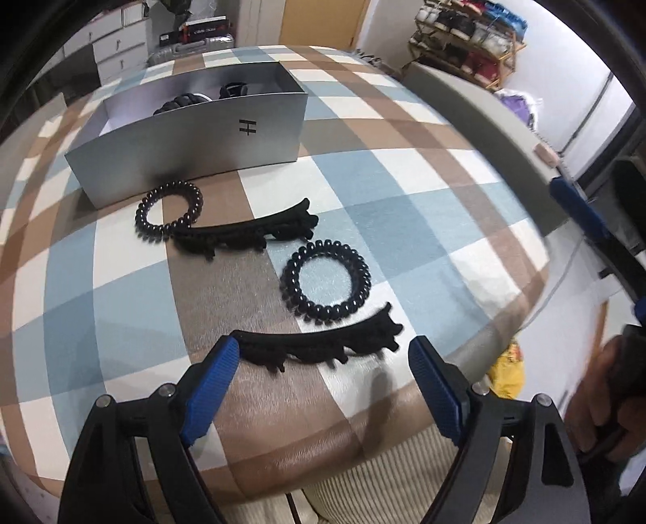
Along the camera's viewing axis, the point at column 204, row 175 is 7 in out.
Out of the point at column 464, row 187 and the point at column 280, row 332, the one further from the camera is the point at column 464, row 187.
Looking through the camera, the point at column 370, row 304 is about 6 in away.
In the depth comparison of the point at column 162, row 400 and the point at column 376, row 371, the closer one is the point at column 162, row 400.
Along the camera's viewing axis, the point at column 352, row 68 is 14 in out.
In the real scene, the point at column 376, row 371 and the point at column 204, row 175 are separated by 7 in, point to point.
